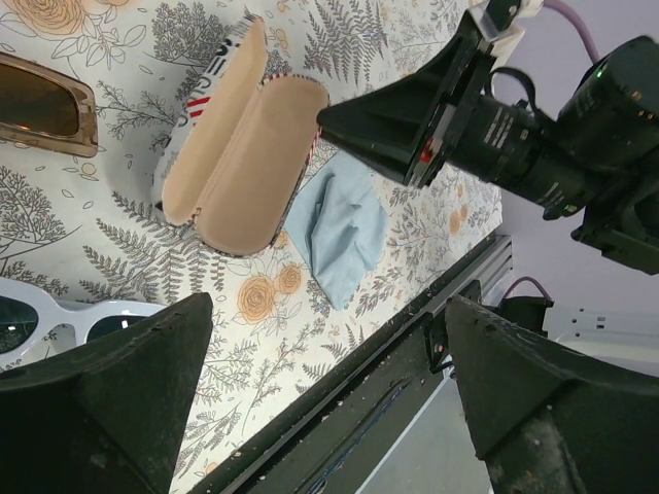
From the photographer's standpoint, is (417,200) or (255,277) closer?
(255,277)

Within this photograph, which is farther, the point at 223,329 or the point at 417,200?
the point at 417,200

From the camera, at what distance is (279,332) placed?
36.2cm

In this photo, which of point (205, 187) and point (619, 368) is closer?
point (619, 368)

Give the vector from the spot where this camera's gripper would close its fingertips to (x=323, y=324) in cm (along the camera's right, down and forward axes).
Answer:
(-0.5, 5.6, 26.1)

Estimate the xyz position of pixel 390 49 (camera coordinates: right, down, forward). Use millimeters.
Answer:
(72, -241, 478)

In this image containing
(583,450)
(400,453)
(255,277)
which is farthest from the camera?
(400,453)

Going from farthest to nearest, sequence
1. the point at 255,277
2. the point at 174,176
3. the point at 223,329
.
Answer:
the point at 255,277, the point at 223,329, the point at 174,176

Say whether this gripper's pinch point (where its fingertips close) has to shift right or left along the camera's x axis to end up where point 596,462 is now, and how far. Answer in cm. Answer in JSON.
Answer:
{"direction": "right", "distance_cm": 4.5}

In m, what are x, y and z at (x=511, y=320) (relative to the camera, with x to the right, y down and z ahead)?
(0.258, 0.100, 0.571)

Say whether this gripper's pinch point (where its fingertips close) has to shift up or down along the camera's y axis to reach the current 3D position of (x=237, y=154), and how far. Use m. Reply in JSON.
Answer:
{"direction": "up", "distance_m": 0.087}

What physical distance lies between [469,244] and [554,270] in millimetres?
276

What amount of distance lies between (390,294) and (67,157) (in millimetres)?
373

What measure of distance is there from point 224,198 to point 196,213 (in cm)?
2.3

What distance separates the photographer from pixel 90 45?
235 mm

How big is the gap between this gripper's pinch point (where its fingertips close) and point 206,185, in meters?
0.15

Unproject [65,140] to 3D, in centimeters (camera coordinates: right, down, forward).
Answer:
(-13.6, -5.7, 20.4)

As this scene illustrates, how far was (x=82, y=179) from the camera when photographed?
0.23m

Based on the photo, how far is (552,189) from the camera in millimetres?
286

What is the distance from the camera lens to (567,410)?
0.07 metres

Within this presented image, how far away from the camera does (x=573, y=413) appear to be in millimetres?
70

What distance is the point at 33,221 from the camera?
0.22m

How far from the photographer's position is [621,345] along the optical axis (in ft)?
1.56

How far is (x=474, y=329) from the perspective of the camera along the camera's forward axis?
11.8 centimetres

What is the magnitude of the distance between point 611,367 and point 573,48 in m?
0.79

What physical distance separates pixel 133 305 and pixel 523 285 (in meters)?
0.85

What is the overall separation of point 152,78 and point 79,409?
9.84 inches
